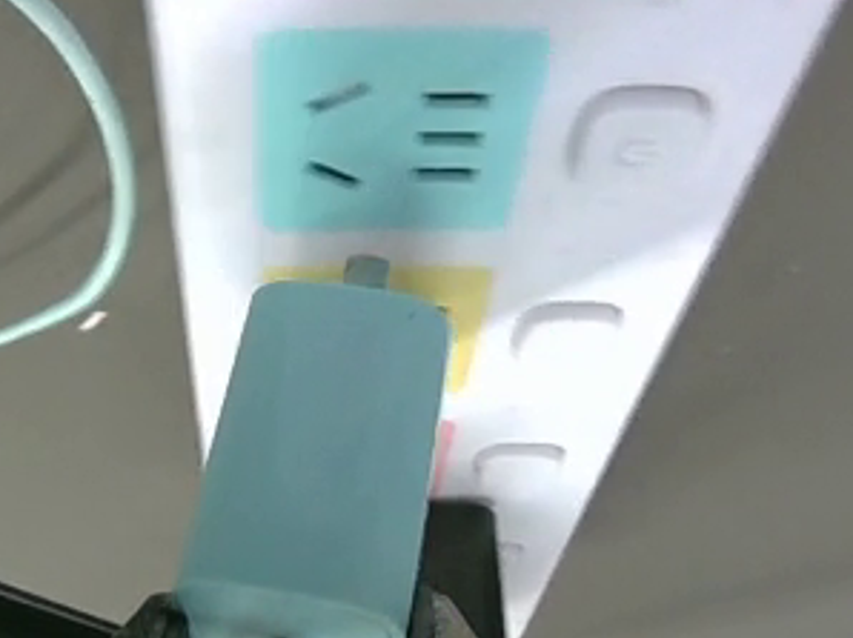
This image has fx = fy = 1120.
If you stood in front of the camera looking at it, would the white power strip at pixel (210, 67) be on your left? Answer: No.
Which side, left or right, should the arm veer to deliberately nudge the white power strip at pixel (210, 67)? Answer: Left.
